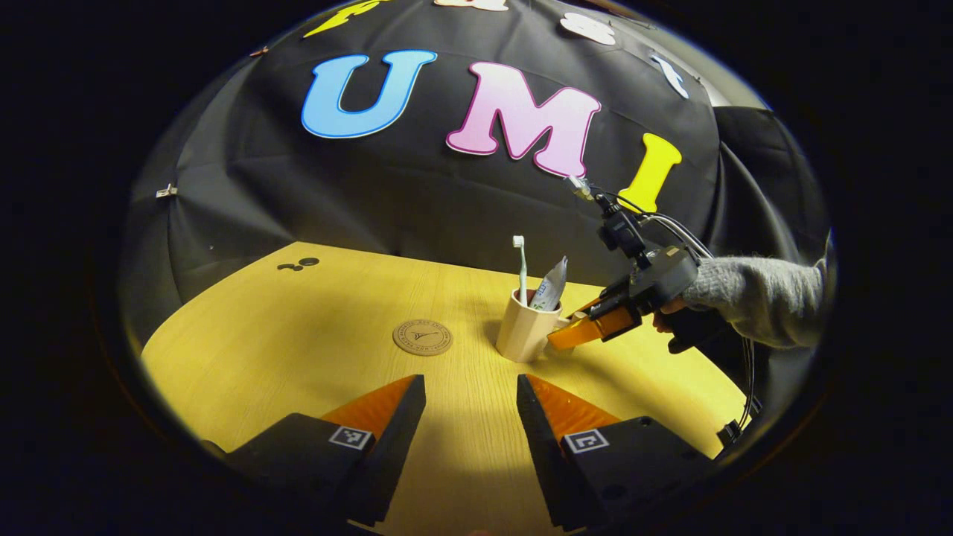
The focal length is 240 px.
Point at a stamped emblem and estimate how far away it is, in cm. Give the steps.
Position in the image: (422, 337)
Edges: (392, 337), (452, 337)
Span in pixels = 452 - 392 = 60 px
Actual span ≈ 9.2 cm
Distance = focal length * actual span / span in pixels = 240 * 9.2 / 60 = 36.8 cm
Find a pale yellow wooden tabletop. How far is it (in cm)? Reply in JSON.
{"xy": [298, 343], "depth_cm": 25.5}
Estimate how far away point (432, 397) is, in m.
0.242
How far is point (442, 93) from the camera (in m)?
0.386
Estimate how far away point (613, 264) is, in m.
0.678
